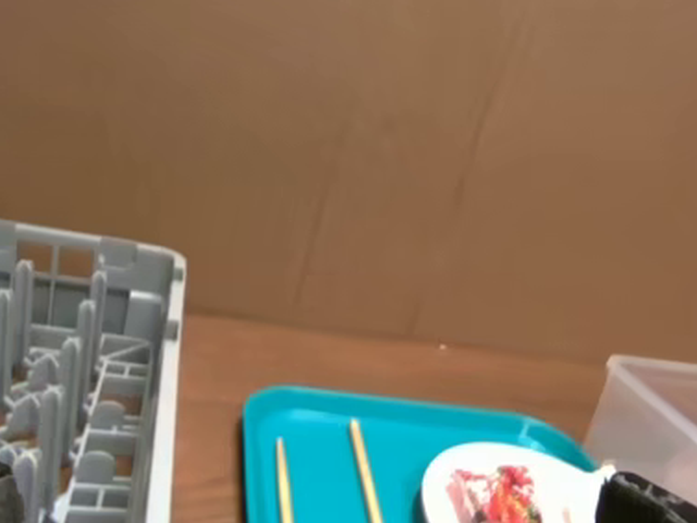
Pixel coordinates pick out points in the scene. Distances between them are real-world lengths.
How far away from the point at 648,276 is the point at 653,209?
8.9 cm

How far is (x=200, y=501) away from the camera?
14.62 inches

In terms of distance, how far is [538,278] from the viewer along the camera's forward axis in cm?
72.1

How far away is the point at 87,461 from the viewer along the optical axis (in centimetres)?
34.0

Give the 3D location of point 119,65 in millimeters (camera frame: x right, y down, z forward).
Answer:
(-201, -171, 519)

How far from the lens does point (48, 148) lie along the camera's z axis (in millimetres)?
529

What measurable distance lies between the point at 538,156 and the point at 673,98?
0.530 ft

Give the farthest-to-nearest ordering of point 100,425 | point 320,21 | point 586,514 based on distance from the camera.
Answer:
1. point 320,21
2. point 586,514
3. point 100,425

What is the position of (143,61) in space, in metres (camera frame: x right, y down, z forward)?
(-0.181, -0.175, 0.522)

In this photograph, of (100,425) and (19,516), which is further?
(100,425)

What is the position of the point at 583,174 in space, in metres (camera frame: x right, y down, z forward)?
(0.257, -0.095, 0.681)

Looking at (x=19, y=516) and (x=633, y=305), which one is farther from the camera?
(x=633, y=305)

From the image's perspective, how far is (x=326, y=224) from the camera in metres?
0.626

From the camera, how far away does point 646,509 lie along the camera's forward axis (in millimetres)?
84

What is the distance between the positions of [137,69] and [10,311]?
0.818 ft

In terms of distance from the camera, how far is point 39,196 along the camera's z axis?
1.780ft

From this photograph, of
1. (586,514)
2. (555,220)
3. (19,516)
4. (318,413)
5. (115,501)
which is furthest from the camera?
(555,220)

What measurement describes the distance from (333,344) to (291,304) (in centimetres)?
6.5

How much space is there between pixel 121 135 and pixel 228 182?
0.107 meters

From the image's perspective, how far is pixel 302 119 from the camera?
0.577 metres

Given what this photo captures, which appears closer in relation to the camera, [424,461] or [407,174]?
[424,461]

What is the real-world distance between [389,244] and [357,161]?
3.94 inches

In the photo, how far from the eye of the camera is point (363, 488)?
42.1cm
